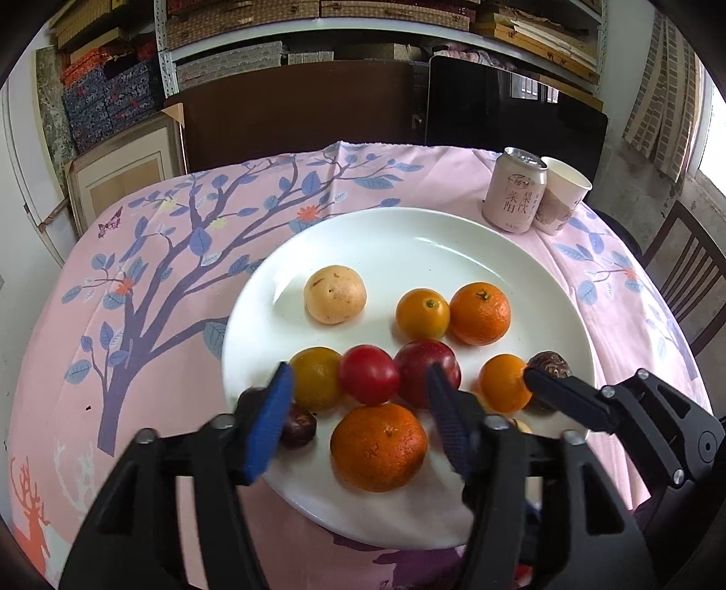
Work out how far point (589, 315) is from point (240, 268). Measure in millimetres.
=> 349 mm
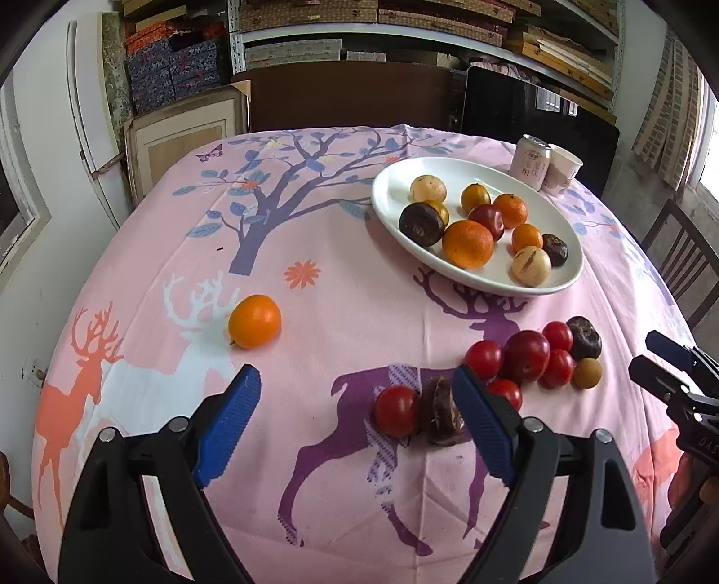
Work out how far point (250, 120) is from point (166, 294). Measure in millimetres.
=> 989 mm
